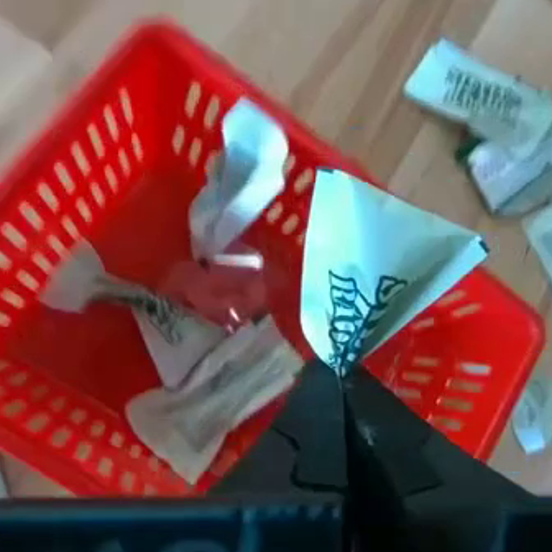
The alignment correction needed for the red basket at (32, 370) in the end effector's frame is 3.7 inches to the left and 1.0 inches down.
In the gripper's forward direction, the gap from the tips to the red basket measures 2.2 inches.
